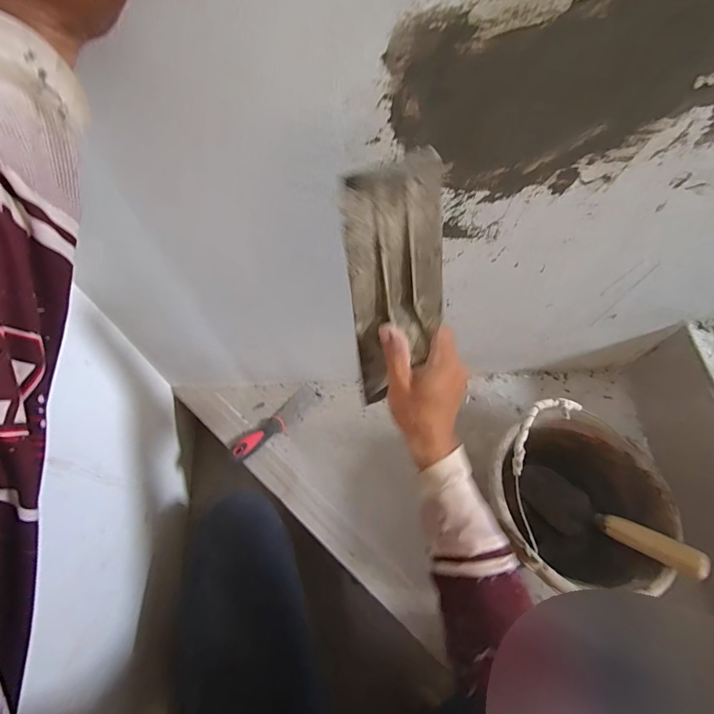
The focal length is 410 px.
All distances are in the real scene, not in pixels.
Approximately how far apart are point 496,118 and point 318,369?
1.784 ft

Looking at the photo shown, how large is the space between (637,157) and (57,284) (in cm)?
50.1

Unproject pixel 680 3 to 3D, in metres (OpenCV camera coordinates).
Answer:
(0.224, -0.245, 0.285)

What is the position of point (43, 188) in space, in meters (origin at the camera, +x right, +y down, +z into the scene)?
(-0.192, -0.103, 0.251)

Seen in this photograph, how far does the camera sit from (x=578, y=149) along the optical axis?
0.38 metres

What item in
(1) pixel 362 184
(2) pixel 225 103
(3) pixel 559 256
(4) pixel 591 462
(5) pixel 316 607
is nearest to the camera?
(1) pixel 362 184

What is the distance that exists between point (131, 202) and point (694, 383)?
858 mm

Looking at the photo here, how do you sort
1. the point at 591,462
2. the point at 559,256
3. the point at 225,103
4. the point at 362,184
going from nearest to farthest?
the point at 362,184 → the point at 225,103 → the point at 559,256 → the point at 591,462

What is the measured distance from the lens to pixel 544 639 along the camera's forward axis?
745mm

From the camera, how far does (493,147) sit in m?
0.38

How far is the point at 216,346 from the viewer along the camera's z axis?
0.72 m

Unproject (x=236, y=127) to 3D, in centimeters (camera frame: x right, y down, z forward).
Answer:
(-14.7, -28.0, 50.1)

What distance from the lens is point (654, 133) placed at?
37.2 cm

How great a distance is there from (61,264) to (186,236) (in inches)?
12.56

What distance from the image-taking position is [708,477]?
0.64 metres

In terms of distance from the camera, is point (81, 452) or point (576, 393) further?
point (576, 393)

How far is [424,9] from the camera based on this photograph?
0.912 feet

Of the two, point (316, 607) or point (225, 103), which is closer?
point (225, 103)

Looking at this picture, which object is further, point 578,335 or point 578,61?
point 578,335

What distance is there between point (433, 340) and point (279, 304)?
396 mm

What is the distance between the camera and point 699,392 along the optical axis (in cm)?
65.7

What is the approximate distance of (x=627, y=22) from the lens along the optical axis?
0.961 feet

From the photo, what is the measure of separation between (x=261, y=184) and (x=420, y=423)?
0.41 metres
